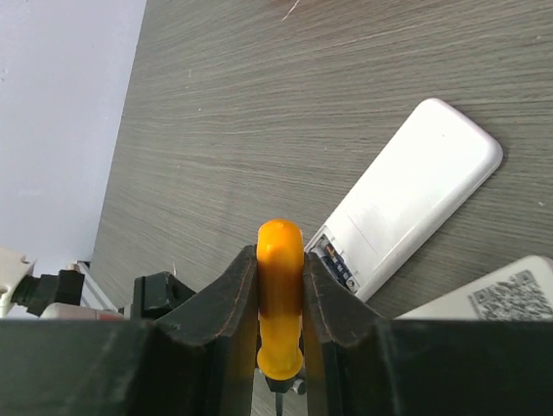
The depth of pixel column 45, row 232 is 26.7in.
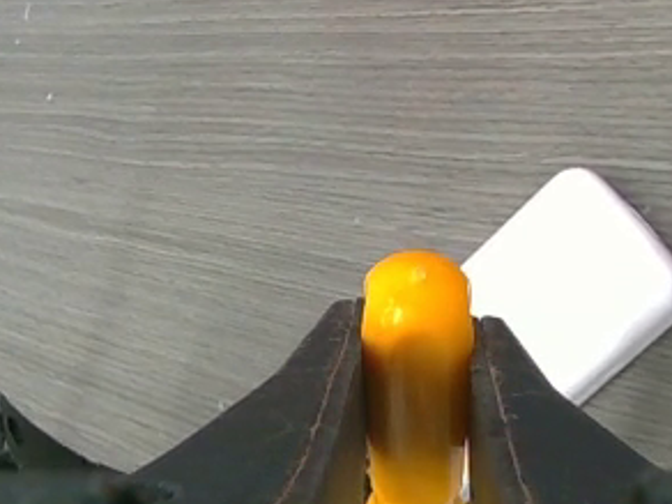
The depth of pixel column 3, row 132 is 18.9in.
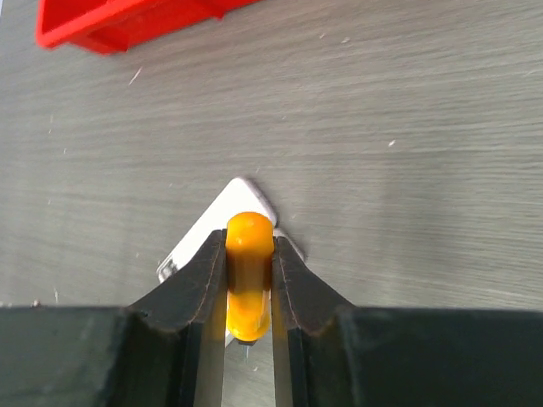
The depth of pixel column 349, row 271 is 11.1in.
